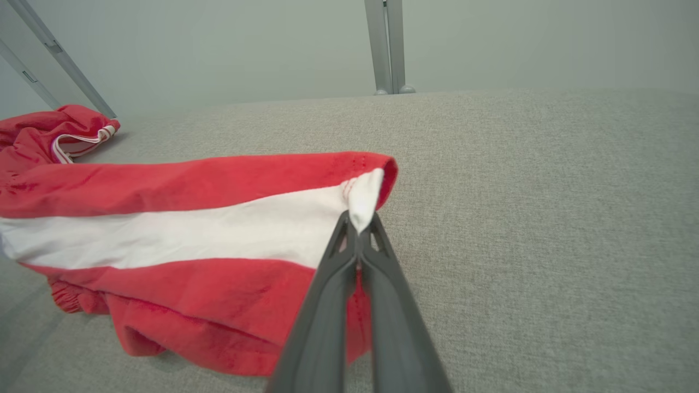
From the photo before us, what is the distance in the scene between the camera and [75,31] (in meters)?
0.64

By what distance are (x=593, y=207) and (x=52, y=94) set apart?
114.5 cm

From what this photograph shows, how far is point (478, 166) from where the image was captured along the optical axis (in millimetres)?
212

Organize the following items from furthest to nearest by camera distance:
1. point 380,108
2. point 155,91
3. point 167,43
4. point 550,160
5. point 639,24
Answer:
point 155,91, point 167,43, point 639,24, point 380,108, point 550,160

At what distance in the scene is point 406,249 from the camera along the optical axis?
0.563ft

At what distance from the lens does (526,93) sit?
28.4 cm

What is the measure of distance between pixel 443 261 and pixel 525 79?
21.96 inches

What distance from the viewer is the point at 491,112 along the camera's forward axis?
0.872ft

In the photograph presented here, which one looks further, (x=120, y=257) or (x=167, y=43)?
(x=167, y=43)

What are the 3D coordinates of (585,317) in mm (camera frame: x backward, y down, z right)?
(-131, 62, 120)

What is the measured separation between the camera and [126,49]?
0.66 metres

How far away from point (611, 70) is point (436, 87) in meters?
0.32

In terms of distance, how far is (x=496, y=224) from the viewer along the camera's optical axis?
6.87 inches

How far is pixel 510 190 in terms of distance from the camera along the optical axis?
0.19 m

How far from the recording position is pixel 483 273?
154 mm

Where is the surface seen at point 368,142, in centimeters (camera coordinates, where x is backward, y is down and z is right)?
(-25.8, -5.0, 1.9)

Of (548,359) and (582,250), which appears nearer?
(548,359)

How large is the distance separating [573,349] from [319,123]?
0.28 meters

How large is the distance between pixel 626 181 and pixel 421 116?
6.78 inches

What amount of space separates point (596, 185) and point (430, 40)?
46.0 cm

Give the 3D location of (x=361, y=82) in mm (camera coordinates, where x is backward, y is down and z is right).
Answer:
(-610, -257, 30)

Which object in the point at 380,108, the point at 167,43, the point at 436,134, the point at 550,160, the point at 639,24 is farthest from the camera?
the point at 167,43
